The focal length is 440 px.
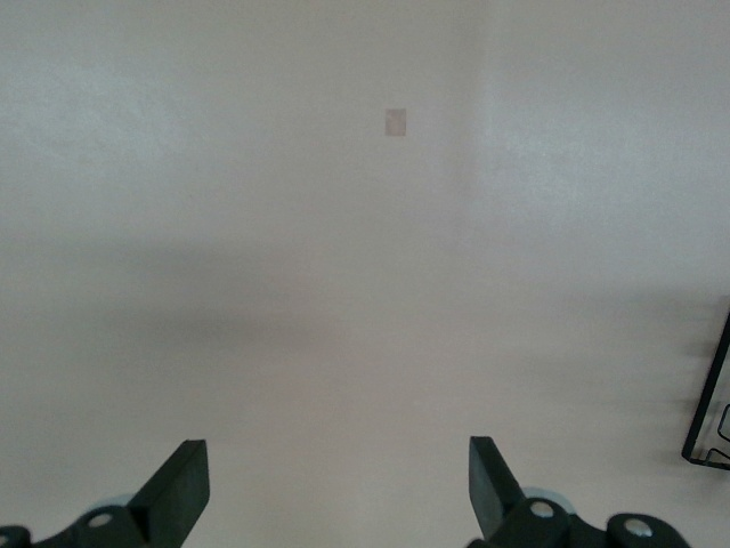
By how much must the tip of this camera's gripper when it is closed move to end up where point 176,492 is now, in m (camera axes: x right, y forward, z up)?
(-0.045, -0.039, 0.001)

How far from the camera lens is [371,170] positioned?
1.683 feet

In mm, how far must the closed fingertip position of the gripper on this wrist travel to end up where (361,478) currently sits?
470

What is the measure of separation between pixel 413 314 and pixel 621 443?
0.332 metres

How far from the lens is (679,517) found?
60.3 cm

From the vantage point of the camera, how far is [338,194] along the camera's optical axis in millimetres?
518

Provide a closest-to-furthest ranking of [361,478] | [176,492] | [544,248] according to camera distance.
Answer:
1. [176,492]
2. [544,248]
3. [361,478]

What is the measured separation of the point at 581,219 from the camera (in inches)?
20.69

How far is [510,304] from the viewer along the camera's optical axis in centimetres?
54.5

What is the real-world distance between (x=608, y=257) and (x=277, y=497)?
0.526 meters

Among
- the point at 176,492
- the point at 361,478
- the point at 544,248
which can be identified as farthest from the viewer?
the point at 361,478

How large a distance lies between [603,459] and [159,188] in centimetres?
66.2

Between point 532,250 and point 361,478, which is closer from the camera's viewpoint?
point 532,250

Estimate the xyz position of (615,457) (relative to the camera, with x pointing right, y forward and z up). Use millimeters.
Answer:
(330, 585, -238)

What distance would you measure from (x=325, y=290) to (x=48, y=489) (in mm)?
463

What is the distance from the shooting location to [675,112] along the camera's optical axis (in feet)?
1.650

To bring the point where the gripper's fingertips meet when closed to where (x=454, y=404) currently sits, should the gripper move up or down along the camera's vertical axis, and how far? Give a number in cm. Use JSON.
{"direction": "down", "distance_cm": 10.0}

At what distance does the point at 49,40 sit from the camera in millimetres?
484

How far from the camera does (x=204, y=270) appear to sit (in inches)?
21.02

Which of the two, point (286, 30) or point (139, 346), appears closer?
point (286, 30)

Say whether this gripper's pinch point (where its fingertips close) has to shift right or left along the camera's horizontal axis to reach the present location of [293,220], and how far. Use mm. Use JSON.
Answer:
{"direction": "left", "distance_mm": 78}

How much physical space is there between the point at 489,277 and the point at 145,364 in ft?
1.456

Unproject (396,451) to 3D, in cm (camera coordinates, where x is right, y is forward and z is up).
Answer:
(3.7, 58.1, -22.7)

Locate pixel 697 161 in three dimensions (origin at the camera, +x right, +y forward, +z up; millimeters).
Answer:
(386, 513, 138)

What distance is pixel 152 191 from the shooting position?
20.30 inches

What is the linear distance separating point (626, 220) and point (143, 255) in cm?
58.2
